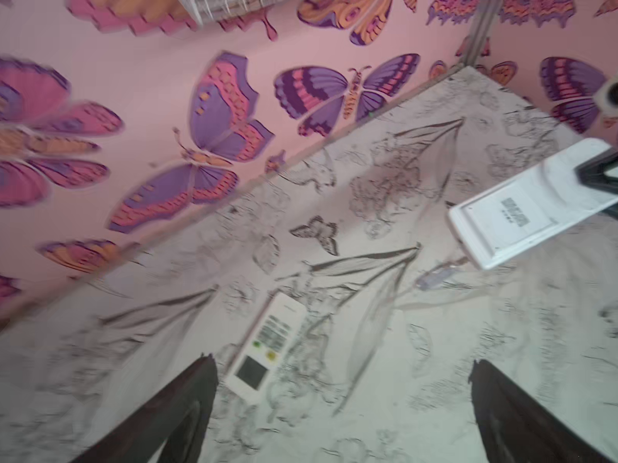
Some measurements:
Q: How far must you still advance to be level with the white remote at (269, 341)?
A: In the gripper's forward direction, the gap from the tips to the white remote at (269, 341) measures 198 mm.
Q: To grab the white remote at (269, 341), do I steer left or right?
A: Relative to the end effector, the white remote at (269, 341) falls on the left.
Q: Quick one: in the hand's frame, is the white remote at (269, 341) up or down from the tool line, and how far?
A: For the arm to point straight at the white remote at (269, 341), its up/down shift in the tool frame is 210 mm down.
